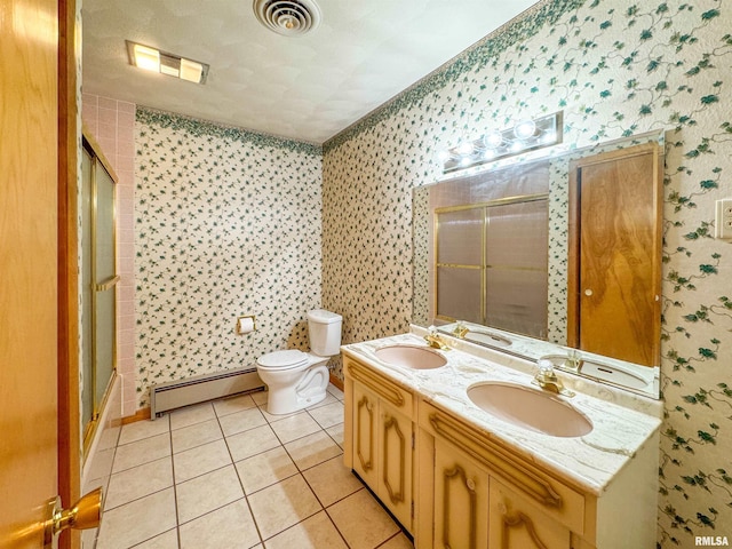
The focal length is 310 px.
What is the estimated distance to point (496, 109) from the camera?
1.67 meters

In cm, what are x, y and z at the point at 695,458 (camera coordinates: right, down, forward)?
(115, 64, 108)

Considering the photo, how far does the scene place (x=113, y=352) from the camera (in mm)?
2301

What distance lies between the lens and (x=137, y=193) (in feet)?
8.08

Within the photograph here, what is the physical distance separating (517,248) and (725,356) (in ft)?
2.67

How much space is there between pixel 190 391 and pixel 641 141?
3333mm

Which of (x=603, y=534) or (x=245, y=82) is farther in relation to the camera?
(x=245, y=82)

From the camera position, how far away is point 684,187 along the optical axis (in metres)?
1.09

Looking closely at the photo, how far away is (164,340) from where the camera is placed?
2615 mm

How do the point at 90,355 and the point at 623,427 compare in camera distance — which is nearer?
the point at 623,427

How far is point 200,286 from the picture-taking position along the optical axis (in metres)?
2.75

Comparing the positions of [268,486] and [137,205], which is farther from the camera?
[137,205]

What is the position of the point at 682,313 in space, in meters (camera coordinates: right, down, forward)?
(1.13, 0.14, 1.11)

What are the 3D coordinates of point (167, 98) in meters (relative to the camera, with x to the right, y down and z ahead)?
(-1.49, -1.32, 2.33)

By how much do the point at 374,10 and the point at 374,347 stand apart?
1.74 metres

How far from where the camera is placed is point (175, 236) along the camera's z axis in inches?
103

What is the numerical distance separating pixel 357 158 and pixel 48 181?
2473mm

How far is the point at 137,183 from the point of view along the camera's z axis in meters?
2.46

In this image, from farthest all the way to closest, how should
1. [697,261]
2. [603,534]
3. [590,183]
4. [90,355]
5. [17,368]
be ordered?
[90,355] > [590,183] > [697,261] > [603,534] > [17,368]

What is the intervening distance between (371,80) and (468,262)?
1.37 meters

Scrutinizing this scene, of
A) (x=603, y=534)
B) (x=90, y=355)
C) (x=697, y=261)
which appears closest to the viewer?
(x=603, y=534)

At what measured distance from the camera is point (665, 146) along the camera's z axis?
1.12 metres

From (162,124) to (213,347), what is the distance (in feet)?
6.33
